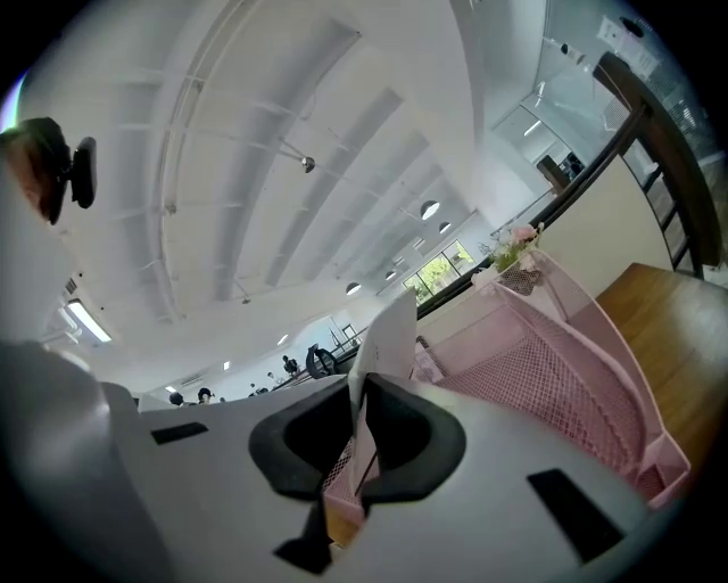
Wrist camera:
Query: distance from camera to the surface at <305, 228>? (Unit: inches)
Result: 145.6 inches.
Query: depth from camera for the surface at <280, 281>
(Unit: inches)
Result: 187.2 inches.
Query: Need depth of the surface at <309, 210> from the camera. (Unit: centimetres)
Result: 336.1 centimetres.
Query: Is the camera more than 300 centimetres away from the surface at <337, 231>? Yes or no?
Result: Yes.
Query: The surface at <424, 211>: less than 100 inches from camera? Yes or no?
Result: No.
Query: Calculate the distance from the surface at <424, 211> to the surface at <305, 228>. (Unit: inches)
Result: 106.3 inches.
